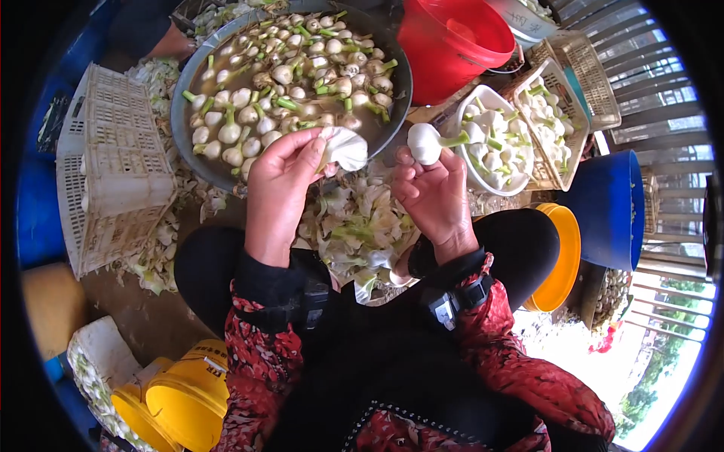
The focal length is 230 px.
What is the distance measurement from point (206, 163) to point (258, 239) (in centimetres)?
38.9

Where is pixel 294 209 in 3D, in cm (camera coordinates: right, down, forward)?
(-7.0, -1.8, 21.0)

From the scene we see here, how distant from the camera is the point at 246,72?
437mm

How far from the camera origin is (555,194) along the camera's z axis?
0.845 meters

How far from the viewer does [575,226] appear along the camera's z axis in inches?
18.80

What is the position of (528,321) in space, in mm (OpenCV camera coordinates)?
(767, 449, 851)

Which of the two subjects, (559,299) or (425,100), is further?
(425,100)

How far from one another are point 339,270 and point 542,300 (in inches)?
23.86

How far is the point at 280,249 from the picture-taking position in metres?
0.213

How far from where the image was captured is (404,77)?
490 millimetres

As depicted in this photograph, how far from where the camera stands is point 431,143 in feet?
0.755

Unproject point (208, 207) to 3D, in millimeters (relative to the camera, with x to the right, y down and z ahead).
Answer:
(-485, -63, 576)

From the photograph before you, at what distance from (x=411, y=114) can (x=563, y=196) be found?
0.811m

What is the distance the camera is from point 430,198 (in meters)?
0.296

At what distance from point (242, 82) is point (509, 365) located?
74.5 cm

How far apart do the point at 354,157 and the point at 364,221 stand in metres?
0.332

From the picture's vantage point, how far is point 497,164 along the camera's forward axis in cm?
49.1

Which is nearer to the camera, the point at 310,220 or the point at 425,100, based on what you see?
the point at 310,220

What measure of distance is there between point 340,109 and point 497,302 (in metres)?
0.506

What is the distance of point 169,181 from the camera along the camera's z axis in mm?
425
